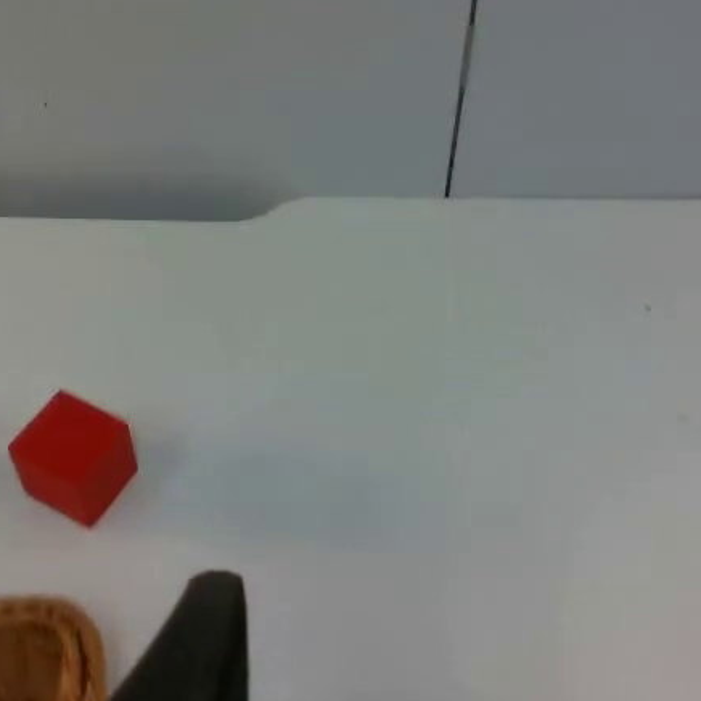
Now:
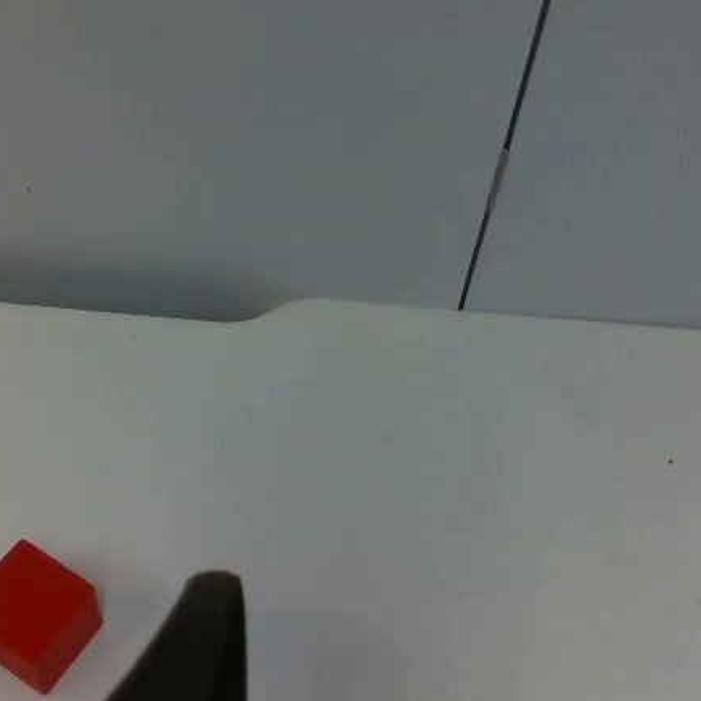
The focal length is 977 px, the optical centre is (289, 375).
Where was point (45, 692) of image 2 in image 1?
[90, 525]
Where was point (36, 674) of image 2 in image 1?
[80, 499]
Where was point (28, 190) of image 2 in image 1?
[43, 104]
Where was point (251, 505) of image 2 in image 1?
[264, 368]
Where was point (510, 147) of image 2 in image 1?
[475, 21]
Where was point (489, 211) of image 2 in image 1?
[463, 90]
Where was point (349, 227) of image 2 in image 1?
[337, 118]
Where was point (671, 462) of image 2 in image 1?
[646, 308]
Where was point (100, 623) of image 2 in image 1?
[135, 468]
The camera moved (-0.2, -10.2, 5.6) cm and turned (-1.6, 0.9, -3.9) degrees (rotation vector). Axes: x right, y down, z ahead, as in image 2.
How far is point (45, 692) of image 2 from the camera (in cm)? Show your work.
Match in image 1: (90, 525)
Lens distortion: small
Corrected for the turn = (90, 525) rotated by (1.6, -0.9, 3.9) degrees = (66, 483)
Disparity in y = 483 - 692 = -209 px
Pixels from centre = 483 - 375 = 108 px
Depth = (focal length * move down - pixels from centre * move ahead) / disparity = (977 * (-10.2) - 108 * 5.6) / (-209) = (-9965.4 - 604.8) / (-209) = -10570.2 / (-209) = 50.6 cm
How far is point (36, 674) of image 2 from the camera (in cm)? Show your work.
Match in image 1: (80, 499)
Lens distortion: small
Corrected for the turn = (80, 499) rotated by (1.6, -0.9, 3.9) degrees = (58, 457)
Disparity in y = 457 - 674 = -217 px
Pixels from centre = 457 - 375 = 82 px
Depth = (focal length * move down - pixels from centre * move ahead) / disparity = (977 * (-10.2) - 82 * 5.6) / (-217) = (-9965.4 - 459.2) / (-217) = -10424.6 / (-217) = 48.0 cm
